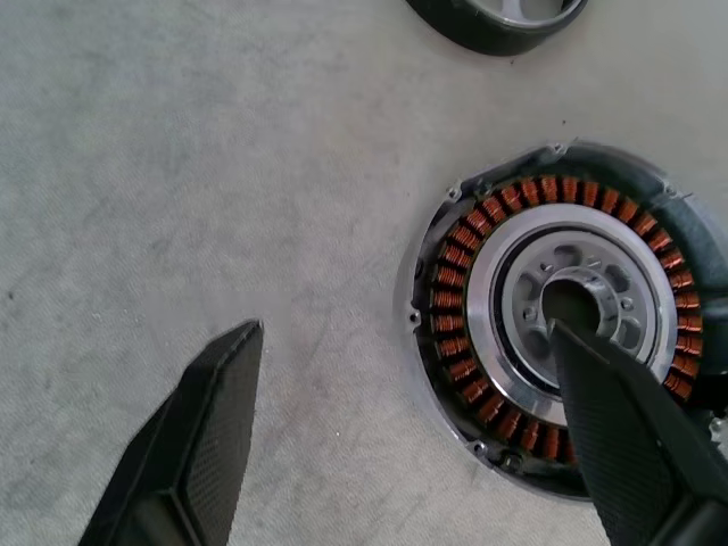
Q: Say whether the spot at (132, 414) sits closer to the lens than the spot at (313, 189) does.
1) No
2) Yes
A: 2)
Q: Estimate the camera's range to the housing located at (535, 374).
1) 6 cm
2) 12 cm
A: 2)
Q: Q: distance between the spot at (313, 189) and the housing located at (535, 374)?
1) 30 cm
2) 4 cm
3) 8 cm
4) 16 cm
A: 3)
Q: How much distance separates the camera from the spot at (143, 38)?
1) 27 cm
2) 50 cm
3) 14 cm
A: 3)
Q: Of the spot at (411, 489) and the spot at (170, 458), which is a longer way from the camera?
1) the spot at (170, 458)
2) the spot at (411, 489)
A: 2)
